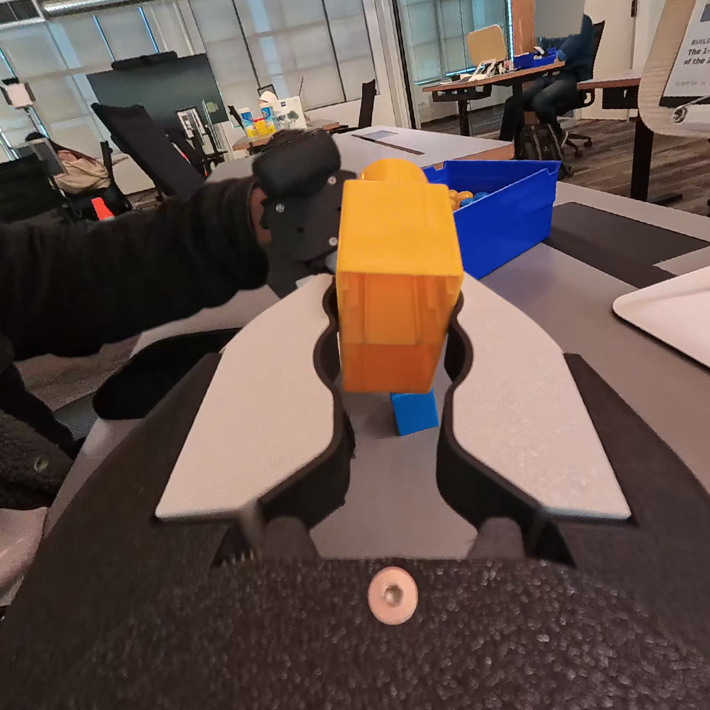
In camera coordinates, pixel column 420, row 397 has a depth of 30.2 centimetres.
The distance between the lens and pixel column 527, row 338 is 9.5 centimetres.
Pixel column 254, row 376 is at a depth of 9.0 centimetres.
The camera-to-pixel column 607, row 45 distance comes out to 402.0 centimetres.
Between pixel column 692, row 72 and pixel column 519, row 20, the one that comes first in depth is pixel column 692, row 72.
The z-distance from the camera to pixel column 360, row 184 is 11.2 centimetres.
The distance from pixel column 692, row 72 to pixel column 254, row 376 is 41.2 centimetres.
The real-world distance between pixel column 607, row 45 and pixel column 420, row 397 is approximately 587.2 centimetres.
